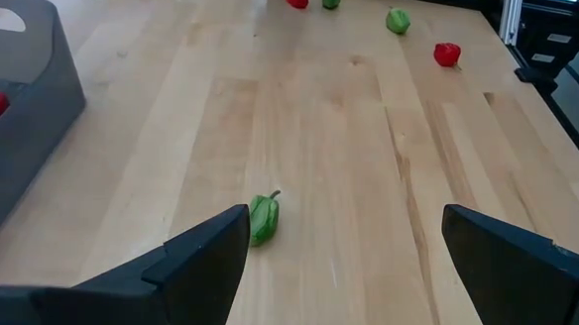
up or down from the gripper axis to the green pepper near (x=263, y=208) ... down
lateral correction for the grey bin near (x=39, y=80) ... left
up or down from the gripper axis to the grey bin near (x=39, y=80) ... up
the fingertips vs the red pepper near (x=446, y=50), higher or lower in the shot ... lower
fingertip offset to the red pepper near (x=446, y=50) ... right 160 mm, up 59 mm, forward 359 mm
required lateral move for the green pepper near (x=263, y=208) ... left
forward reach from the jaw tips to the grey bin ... 134 mm
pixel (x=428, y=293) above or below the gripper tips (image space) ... below
